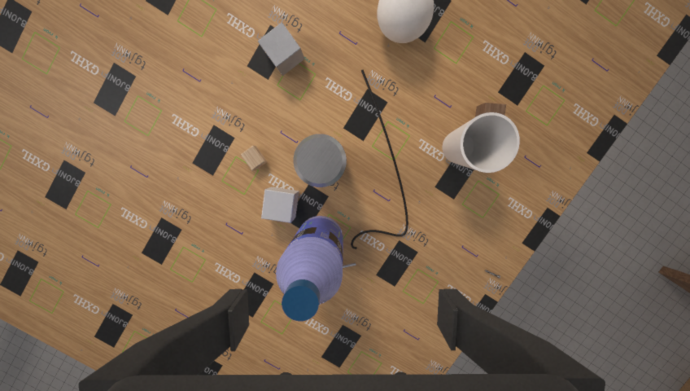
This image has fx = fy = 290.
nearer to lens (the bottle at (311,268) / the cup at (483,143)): the bottle
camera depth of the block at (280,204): 382 mm
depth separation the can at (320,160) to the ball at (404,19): 53 mm
